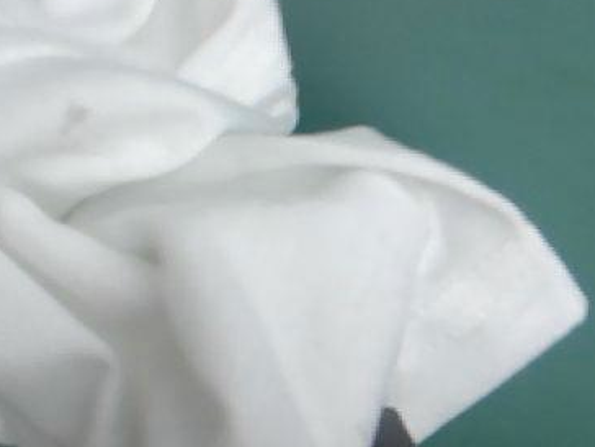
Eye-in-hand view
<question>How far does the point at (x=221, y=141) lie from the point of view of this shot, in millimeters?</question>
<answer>About 139 mm.</answer>
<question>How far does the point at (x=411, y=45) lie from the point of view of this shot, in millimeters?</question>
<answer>About 171 mm.</answer>
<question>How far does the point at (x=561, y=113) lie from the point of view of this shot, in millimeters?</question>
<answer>About 178 mm.</answer>
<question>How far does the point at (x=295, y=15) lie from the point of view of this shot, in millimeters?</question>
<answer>About 168 mm.</answer>
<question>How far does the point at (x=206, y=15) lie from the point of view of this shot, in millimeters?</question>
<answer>About 156 mm.</answer>
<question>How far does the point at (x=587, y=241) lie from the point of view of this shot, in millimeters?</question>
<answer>About 186 mm.</answer>
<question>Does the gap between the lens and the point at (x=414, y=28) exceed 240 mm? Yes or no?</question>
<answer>No.</answer>
